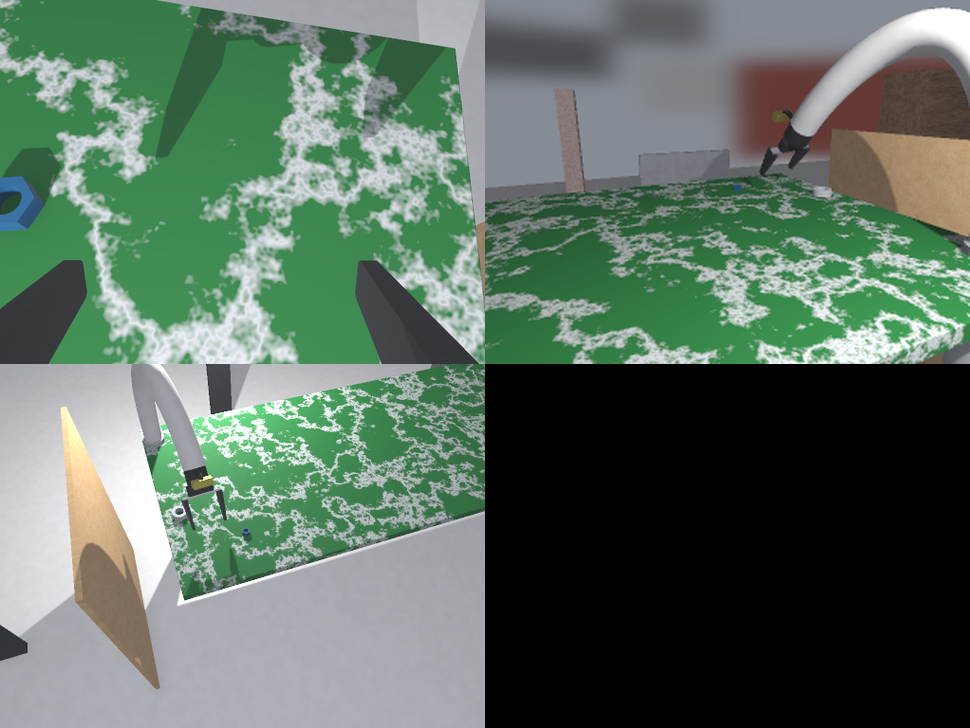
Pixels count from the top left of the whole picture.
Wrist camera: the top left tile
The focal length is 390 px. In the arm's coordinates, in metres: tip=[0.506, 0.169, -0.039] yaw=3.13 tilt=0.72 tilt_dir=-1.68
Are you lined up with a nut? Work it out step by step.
Nut: at (25, 207)
Where the gripper would land if it went straight down: (217, 295)
Gap right in the image ≈ -0.101 m
Gap up in the image ≈ 0.041 m
Image right, in the arm's axes = (cos(yaw), sin(yaw)) = (cos(3.13), sin(3.13)) = (-1.000, 0.012)
Image up, in the arm's axes = (-sin(yaw), cos(yaw)) = (-0.012, -1.000)
Move = gap right × image right + gap up × image up = -0.101 × (-1.000, 0.012) + 0.041 × (-0.012, -1.000) = (0.101, -0.042) m
Goal = tip + move = (0.506, 0.169) + (0.101, -0.042) = (0.607, 0.127) m
Distance to move = √(0.101² + (-0.042)²) = 0.109 m
Lined up (within 0.02 m)? 0.109 ≥ 0.02, so no
